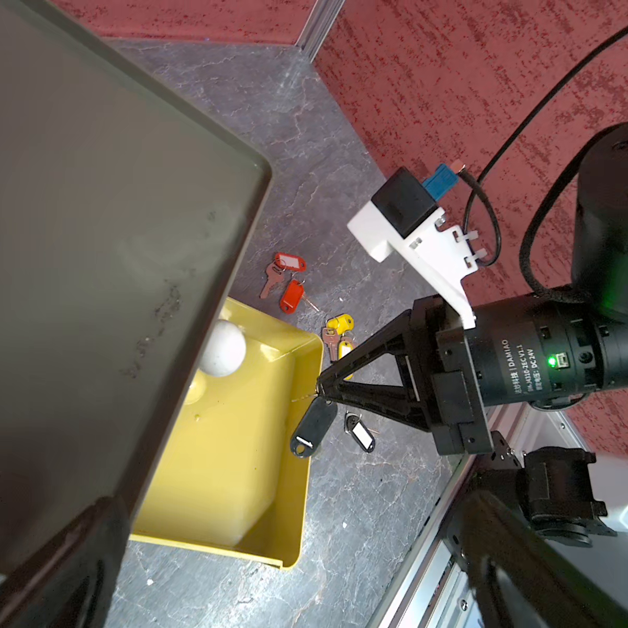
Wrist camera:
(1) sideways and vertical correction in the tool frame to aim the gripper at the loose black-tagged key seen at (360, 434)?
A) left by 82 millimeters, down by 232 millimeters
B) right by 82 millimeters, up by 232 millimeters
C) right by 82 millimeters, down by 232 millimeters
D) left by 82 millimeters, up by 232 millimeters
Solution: C)
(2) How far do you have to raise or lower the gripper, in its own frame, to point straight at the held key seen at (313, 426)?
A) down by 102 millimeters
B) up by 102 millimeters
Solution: A)
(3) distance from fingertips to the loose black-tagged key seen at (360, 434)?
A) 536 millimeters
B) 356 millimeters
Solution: B)
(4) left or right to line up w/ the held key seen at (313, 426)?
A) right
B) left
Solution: A)
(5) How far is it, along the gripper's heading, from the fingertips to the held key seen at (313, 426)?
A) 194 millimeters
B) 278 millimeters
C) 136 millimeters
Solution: C)
